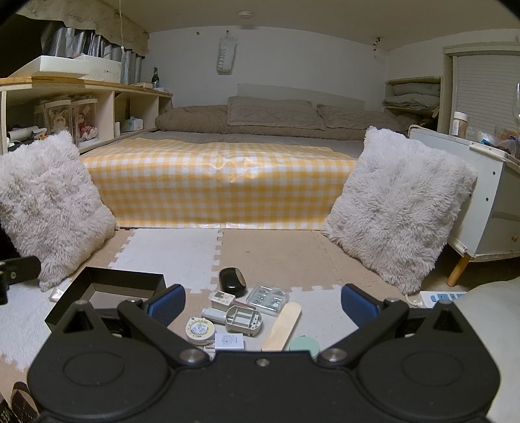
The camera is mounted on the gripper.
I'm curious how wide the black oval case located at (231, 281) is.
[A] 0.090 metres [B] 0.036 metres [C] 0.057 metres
[C]
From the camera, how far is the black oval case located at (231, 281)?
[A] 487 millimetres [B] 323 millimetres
[A]
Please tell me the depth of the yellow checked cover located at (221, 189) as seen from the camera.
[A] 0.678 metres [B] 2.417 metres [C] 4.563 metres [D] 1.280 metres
[A]
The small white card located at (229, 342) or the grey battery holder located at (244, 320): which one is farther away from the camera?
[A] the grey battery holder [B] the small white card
[A]
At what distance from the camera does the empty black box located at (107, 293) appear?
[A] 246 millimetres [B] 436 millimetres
[B]
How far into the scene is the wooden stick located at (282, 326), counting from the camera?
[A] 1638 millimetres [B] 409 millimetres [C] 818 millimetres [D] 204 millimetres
[B]
